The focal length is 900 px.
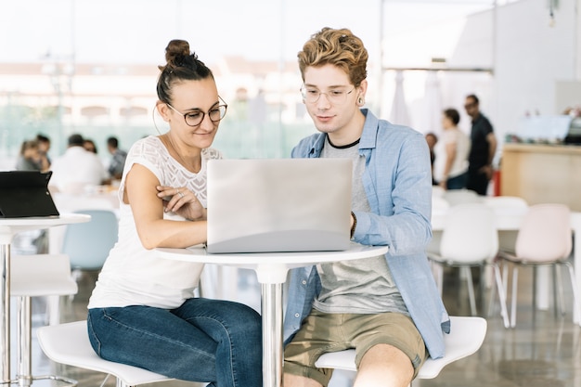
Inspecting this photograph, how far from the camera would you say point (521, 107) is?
41.7ft

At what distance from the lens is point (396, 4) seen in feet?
41.5

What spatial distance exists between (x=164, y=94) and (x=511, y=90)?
1070 cm

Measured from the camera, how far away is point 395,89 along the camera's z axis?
1248 cm

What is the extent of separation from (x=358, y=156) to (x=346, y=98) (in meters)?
0.18

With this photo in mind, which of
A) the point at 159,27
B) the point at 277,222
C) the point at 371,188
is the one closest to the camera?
the point at 277,222

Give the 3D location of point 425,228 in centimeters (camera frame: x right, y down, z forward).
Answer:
(37, 10, 248)

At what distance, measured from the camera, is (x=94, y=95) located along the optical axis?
1235 cm

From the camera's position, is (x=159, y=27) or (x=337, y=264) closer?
(x=337, y=264)

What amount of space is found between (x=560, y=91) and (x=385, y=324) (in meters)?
8.83

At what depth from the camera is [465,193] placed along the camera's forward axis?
24.6 ft

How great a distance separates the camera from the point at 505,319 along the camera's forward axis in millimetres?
5941

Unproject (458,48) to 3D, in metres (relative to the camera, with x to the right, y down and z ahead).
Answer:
(2.36, -2.04, 12.70)

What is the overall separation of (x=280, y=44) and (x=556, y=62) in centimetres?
385

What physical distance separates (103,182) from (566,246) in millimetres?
4940

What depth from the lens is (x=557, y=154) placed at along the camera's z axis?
870 cm

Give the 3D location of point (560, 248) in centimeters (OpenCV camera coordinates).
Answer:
(183, 37, 612)

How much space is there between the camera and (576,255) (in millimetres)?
6258

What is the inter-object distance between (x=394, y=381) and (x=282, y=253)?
0.48 m

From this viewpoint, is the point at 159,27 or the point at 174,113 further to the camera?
the point at 159,27

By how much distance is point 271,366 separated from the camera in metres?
2.32

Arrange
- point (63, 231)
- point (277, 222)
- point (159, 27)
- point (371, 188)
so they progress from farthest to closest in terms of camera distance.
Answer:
point (159, 27) → point (63, 231) → point (371, 188) → point (277, 222)
